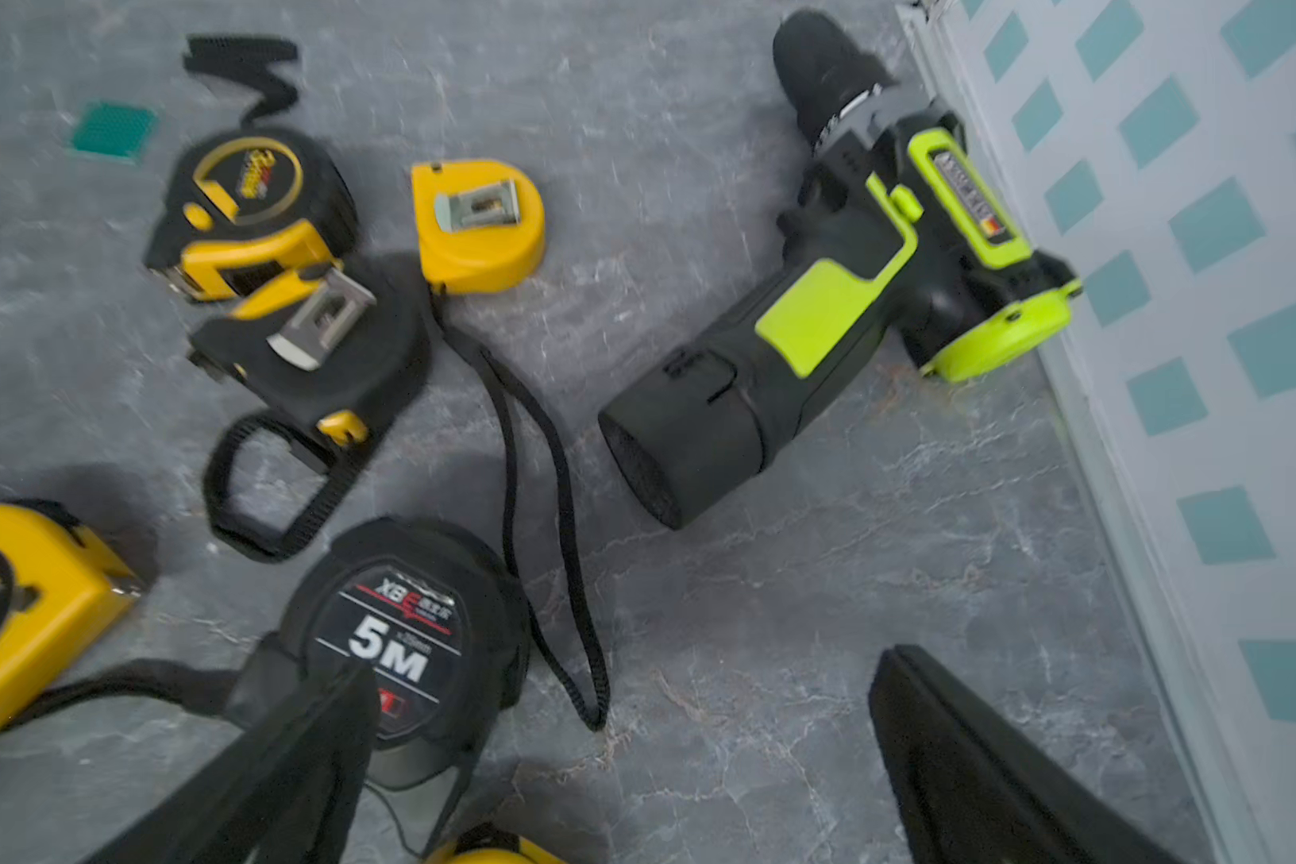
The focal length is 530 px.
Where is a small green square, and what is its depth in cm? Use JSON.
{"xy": [114, 128], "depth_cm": 24.9}
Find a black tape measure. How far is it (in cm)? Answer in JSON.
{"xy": [257, 217], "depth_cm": 20.0}
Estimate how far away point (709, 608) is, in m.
0.199
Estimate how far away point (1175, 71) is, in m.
0.252
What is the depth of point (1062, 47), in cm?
31.1
